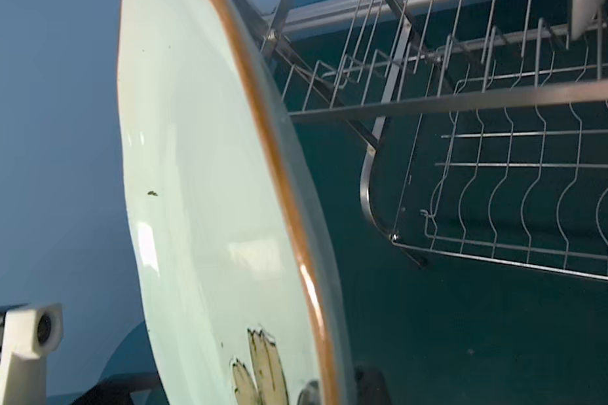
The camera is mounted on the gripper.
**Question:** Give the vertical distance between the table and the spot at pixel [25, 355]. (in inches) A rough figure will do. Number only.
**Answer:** 14

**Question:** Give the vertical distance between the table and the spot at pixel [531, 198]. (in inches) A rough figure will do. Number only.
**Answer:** 0

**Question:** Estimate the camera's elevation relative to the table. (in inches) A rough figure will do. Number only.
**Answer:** 19

